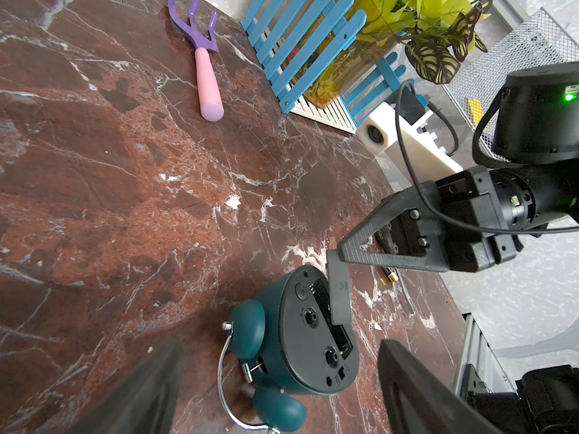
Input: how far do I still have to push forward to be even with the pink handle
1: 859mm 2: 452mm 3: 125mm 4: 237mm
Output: 4
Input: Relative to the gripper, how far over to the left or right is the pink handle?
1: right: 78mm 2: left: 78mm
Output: 2
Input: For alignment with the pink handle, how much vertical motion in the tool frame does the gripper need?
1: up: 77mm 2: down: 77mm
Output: 1
